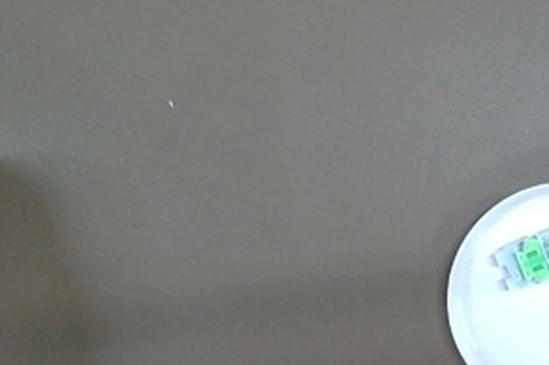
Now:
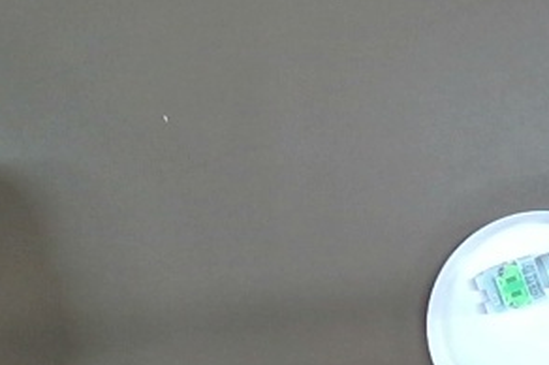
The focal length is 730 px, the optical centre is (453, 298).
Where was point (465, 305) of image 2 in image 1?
[485, 282]
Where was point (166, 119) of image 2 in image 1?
[172, 104]
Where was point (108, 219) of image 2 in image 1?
[118, 209]
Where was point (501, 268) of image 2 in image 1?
[521, 242]
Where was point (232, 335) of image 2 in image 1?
[249, 323]
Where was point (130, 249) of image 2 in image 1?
[142, 239]
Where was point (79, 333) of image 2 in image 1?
[95, 327]
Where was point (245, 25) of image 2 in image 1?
[248, 3]
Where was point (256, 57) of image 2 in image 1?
[261, 36]
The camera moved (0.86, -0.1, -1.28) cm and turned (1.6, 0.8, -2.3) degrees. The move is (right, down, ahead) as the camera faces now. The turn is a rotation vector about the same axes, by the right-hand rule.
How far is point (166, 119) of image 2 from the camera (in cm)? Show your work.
Match in image 1: (172, 104)
Lens distortion: small
With the camera's turn undone = (172, 104) rotated by (-1.6, -0.8, 2.3) degrees = (170, 113)
Disparity in y = 113 - 119 = -6 px, too small to triangulate
Depth ≈ 58.4 cm
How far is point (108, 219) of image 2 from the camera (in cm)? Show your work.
Match in image 1: (118, 209)
Lens distortion: small
With the camera's turn undone = (118, 209) rotated by (-1.6, -0.8, 2.3) degrees = (110, 216)
Disparity in y = 216 - 219 = -3 px, too small to triangulate
Depth ≈ 59.4 cm
